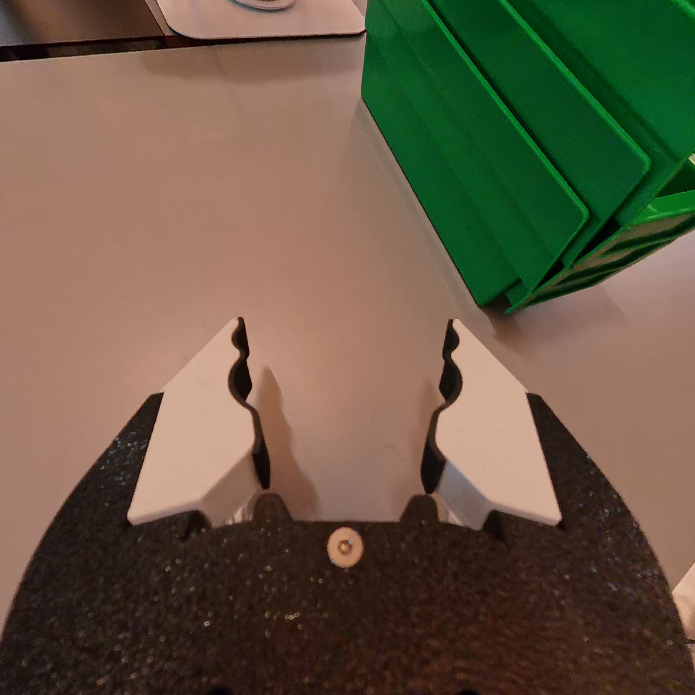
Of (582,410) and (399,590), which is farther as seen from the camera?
(582,410)

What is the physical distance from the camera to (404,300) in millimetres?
227

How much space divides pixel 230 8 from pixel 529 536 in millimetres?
510

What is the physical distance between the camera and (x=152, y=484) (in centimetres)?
6.4

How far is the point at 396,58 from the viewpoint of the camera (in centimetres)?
23.3

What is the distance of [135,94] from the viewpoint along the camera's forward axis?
25.5 cm

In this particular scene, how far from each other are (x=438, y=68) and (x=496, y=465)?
24.9 centimetres

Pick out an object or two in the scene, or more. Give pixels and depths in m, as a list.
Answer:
- grey table (188, 206): 0.223 m
- pale flat plate (263, 26): 0.316 m
- nested green bins (526, 150): 0.155 m

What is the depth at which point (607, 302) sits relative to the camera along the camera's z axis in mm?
261

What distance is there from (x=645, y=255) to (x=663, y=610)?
231mm

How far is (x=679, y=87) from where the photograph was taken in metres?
0.10

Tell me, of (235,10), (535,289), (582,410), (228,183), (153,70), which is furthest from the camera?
(235,10)

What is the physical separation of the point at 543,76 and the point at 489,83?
0.04 meters

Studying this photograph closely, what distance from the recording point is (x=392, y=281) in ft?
0.76

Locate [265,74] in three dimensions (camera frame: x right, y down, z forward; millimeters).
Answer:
(-83, -277, 296)

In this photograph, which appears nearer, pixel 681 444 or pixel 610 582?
pixel 610 582

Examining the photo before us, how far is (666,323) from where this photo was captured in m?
0.26

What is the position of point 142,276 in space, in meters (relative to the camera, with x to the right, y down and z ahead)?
(-0.139, -0.048, 0.198)
